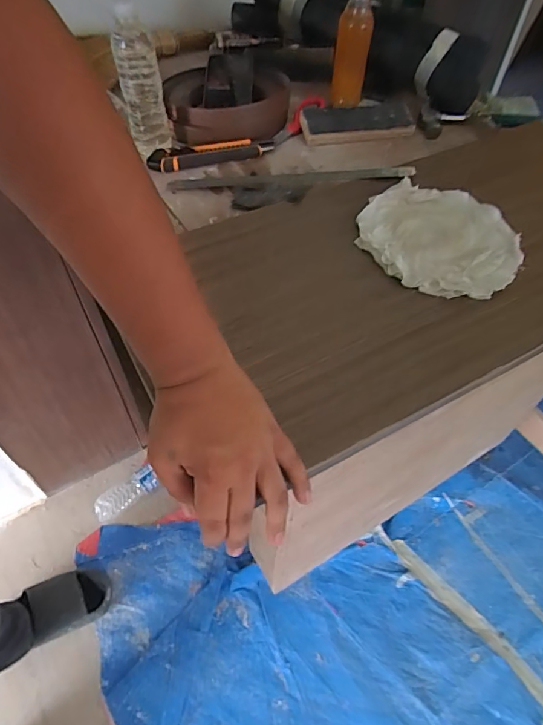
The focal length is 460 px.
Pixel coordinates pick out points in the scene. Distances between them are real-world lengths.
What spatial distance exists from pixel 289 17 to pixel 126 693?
4.223ft

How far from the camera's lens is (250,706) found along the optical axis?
0.89 meters

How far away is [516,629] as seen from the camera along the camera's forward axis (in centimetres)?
97.9

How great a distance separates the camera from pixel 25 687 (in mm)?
884

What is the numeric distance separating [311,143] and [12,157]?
0.54 m

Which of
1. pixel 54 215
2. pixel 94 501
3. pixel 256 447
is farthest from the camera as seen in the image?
pixel 94 501

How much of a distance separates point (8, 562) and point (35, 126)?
107.2 centimetres

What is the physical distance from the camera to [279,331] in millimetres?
457

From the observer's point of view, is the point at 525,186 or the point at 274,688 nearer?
the point at 525,186

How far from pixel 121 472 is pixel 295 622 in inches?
21.59

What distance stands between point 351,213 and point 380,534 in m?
0.80

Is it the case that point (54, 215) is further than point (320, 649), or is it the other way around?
point (320, 649)

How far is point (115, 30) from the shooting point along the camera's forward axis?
57.3cm

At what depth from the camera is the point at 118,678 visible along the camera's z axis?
35.57 inches

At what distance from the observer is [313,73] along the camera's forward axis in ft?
2.63

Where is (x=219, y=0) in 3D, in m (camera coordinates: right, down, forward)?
(-0.101, -0.698, 0.881)

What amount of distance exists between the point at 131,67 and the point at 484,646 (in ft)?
3.98

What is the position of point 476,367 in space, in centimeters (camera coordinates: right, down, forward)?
(19.6, 0.5, 43.8)

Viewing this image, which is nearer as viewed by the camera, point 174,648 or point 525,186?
point 525,186

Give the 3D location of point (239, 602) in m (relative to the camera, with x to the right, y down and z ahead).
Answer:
(-0.070, 0.519, 0.990)

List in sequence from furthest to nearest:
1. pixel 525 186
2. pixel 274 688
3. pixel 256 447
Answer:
pixel 274 688
pixel 525 186
pixel 256 447

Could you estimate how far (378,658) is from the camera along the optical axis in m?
0.94

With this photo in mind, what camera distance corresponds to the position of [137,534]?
1073 mm
